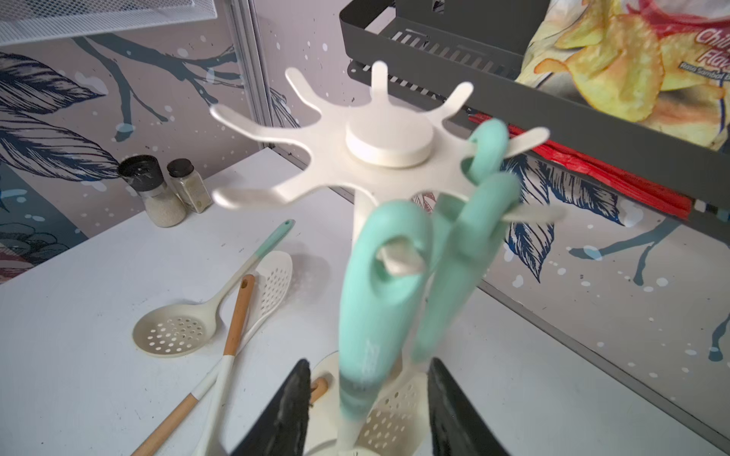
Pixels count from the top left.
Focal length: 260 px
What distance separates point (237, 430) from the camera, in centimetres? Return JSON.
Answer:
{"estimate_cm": 34.4}
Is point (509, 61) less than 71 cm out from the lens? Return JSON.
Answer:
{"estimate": true}
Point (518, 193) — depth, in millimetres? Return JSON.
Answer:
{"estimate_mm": 62}
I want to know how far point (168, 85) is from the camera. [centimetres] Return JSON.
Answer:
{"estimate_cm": 54.0}
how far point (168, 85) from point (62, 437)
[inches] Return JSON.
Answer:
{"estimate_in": 22.4}
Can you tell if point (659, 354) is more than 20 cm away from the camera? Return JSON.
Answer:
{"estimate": true}
